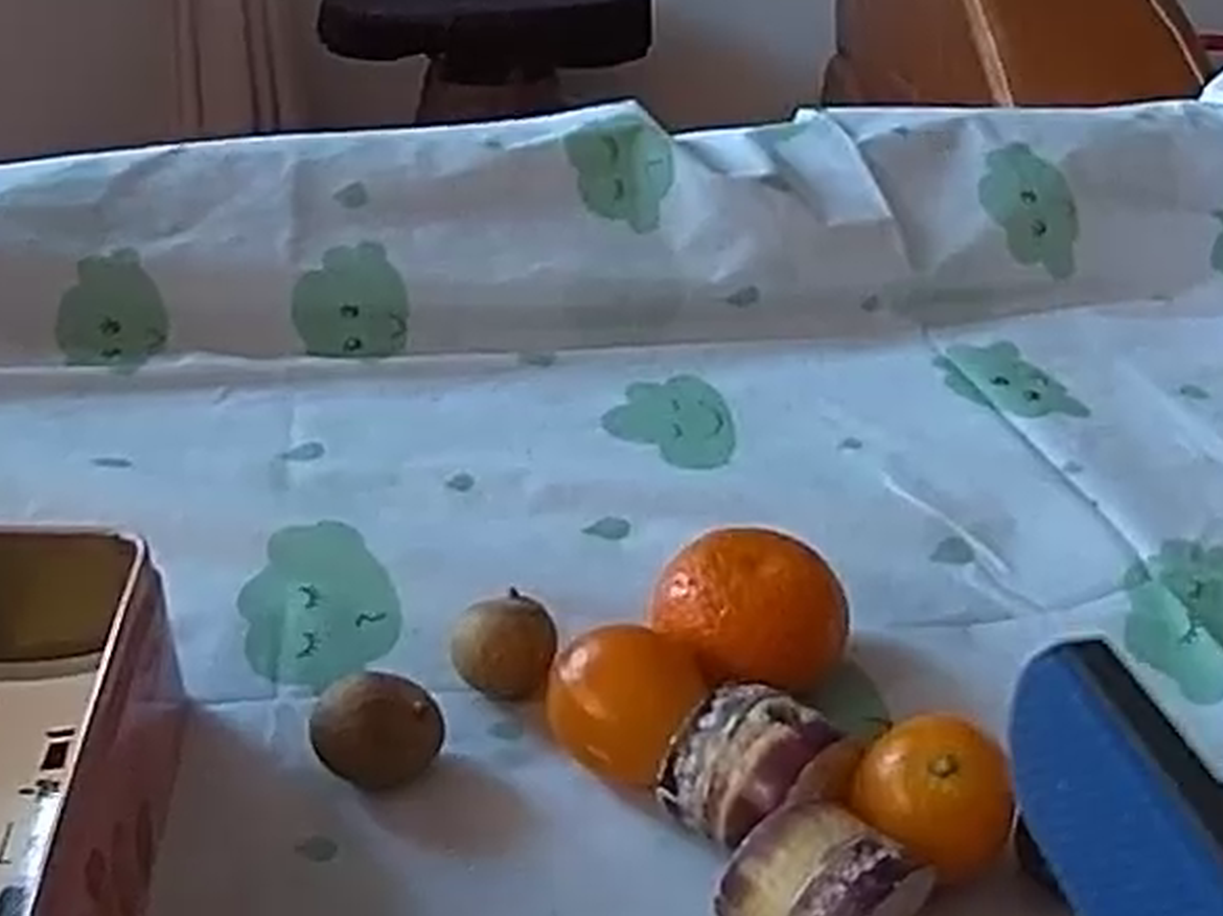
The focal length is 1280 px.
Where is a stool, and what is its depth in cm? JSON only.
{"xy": [496, 30], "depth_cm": 208.6}
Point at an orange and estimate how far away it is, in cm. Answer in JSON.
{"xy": [751, 597], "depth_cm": 28.0}
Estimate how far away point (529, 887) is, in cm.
23.8
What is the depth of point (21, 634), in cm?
29.6
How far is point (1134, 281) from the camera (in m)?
0.491
